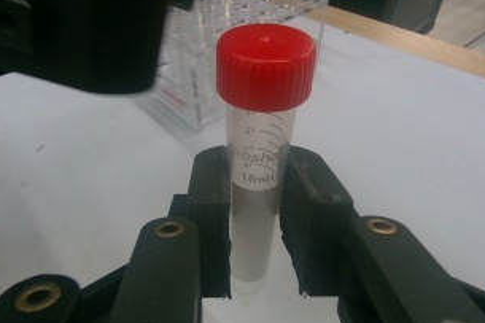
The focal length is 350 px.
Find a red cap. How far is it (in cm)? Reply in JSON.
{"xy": [266, 51], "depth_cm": 6.0}
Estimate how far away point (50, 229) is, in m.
0.23
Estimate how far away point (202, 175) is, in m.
0.08
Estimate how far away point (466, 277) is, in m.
0.20
